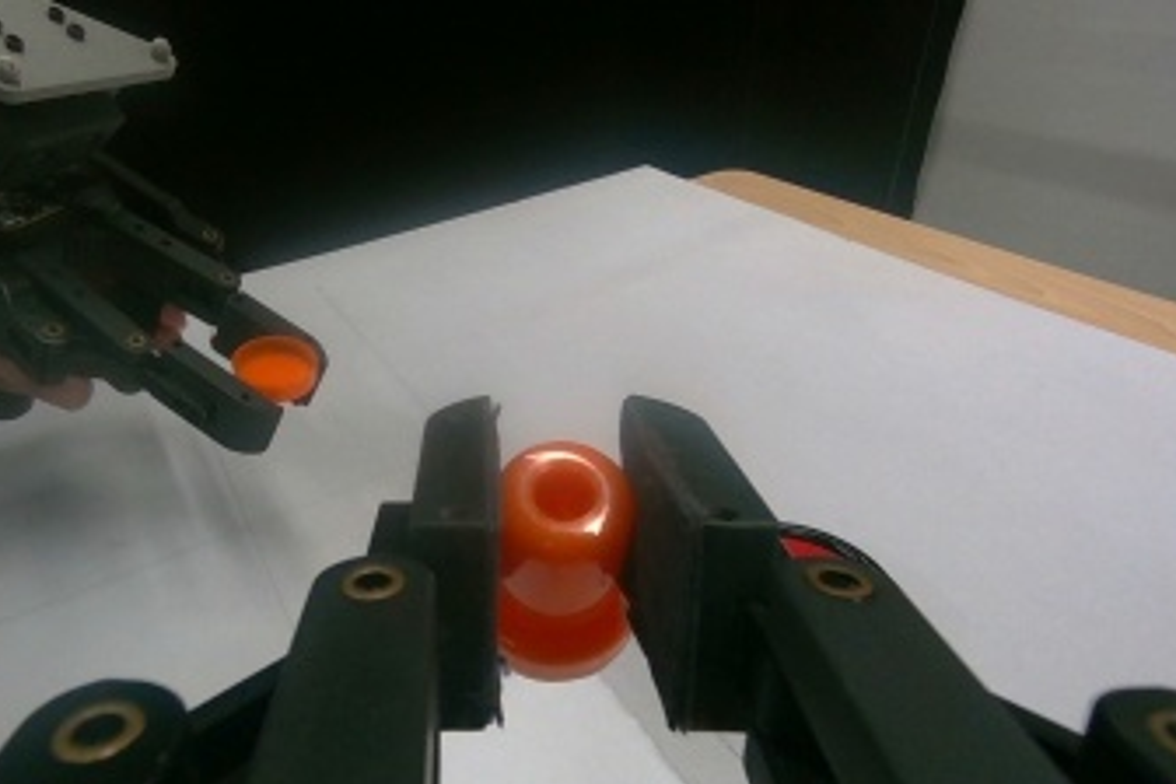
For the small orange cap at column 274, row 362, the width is 2.5 cm.
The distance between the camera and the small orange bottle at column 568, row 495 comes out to 8.7 cm.
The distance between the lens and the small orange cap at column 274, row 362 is 24.5 cm.
